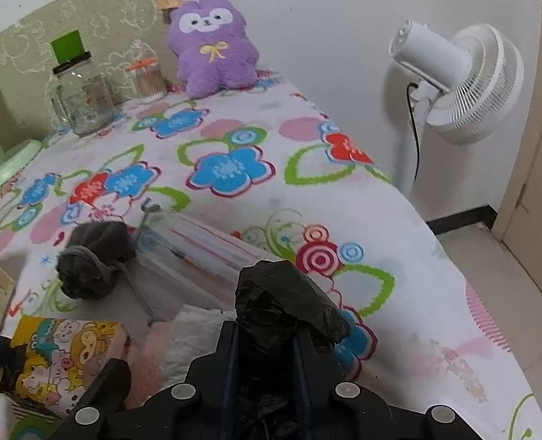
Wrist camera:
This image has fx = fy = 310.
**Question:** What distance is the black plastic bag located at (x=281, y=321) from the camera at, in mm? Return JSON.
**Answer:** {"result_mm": 109}

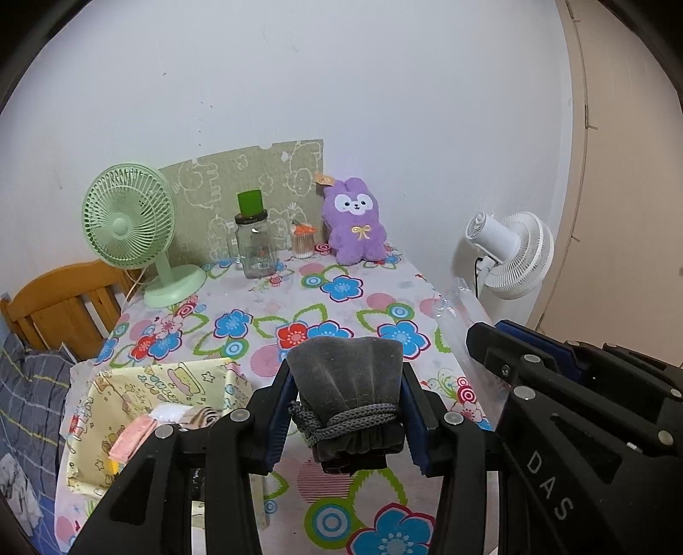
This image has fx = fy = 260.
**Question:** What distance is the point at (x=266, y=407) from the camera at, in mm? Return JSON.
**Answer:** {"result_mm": 83}

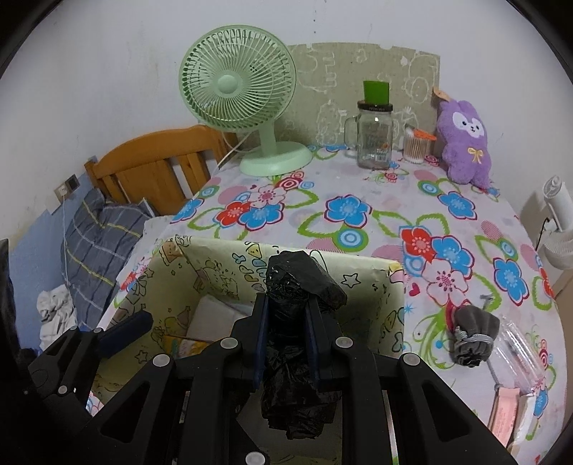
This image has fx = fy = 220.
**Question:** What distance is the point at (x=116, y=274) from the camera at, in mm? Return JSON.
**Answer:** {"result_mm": 628}

